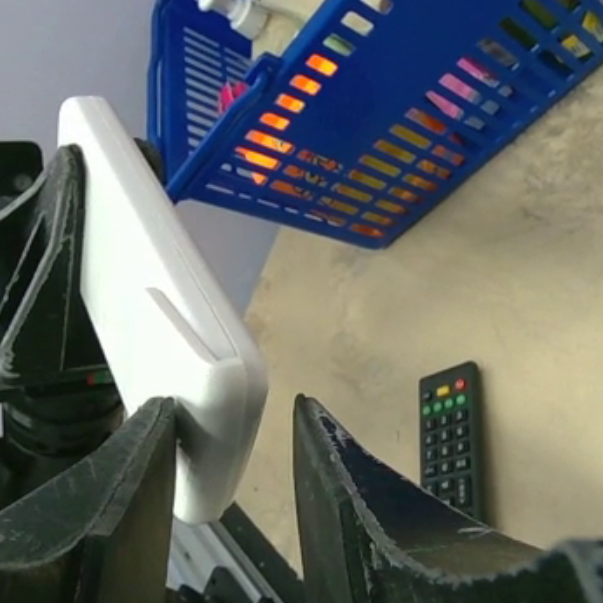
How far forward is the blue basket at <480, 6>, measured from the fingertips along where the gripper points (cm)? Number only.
31.9
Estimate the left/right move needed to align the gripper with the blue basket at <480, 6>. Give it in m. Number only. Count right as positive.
0.141
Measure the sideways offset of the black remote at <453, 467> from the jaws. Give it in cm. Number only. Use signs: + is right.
13.7
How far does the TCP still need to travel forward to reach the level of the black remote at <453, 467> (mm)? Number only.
130
